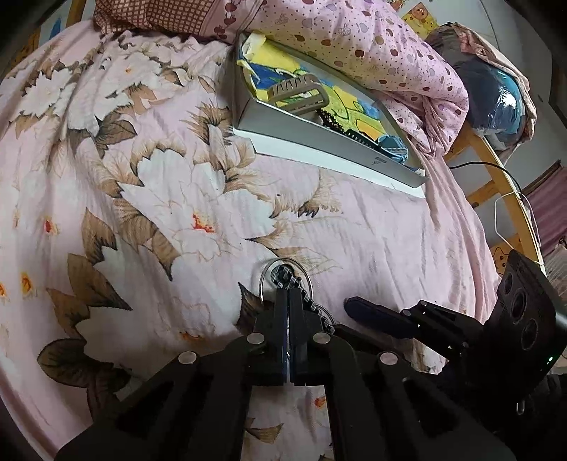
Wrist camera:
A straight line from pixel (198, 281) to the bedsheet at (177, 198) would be 0.053 m long.
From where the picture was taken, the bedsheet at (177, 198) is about 0.119 m away.
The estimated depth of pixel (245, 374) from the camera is 0.060 m.
